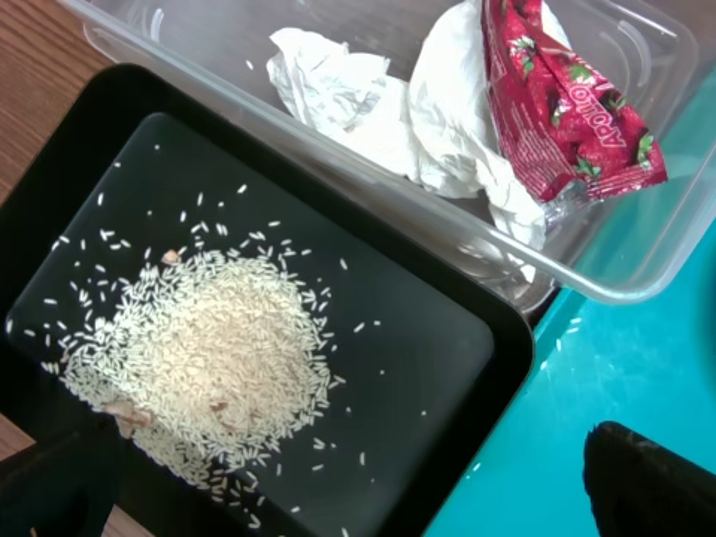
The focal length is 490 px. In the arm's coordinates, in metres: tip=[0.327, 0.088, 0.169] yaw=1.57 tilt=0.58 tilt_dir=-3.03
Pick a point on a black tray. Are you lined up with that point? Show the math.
Black tray: pixel (449, 345)
Going straight down, the gripper lands at: (376, 369)
Offset right in the image ≈ 0.040 m
Offset up in the image ≈ 0.014 m
Image right, in the arm's axes = (cos(yaw), sin(yaw)) = (cos(1.57), sin(1.57)) = (0.001, 1.000)
Image up, in the arm's axes = (-sin(yaw), cos(yaw)) = (-1.000, 0.001)
Move = offset right · image right + offset up · image up = 0.040 · (0.001, 1.000) + 0.014 · (-1.000, 0.001) = (-0.014, 0.040) m
Target = tip + move = (0.327, 0.088) + (-0.014, 0.040) = (0.313, 0.128) m
Distance to move = √((-0.014)² + 0.040²) = 0.042 m
Lined up (within 0.02 m)? 0.042 ≥ 0.02, so no
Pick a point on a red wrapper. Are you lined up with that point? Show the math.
Red wrapper: pixel (575, 136)
Going straight down, the gripper lands at: (376, 369)
Offset right in the image ≈ 0.088 m
Offset up in the image ≈ 0.106 m
Image right, in the arm's axes = (cos(yaw), sin(yaw)) = (cos(1.57), sin(1.57)) = (0.001, 1.000)
Image up, in the arm's axes = (-sin(yaw), cos(yaw)) = (-1.000, 0.001)
Move = offset right · image right + offset up · image up = 0.088 · (0.001, 1.000) + 0.106 · (-1.000, 0.001) = (-0.106, 0.088) m
Target = tip + move = (0.327, 0.088) + (-0.106, 0.088) = (0.221, 0.176) m
Distance to move = √((-0.106)² + 0.088²) = 0.138 m
Lined up (within 0.02 m)? 0.138 ≥ 0.02, so no
